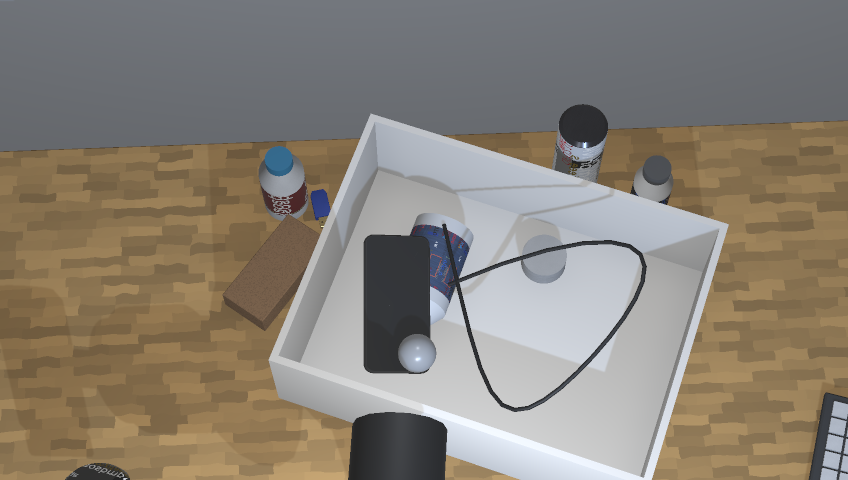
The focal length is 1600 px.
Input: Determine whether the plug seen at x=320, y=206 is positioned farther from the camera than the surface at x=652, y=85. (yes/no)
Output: no
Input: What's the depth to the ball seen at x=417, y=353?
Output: roughly 1.64 m
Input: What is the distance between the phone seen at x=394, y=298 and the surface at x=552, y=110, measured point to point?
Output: roughly 0.94 m
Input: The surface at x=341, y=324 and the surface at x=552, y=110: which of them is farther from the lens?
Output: the surface at x=552, y=110
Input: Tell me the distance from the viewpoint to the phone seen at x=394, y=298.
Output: roughly 1.69 m
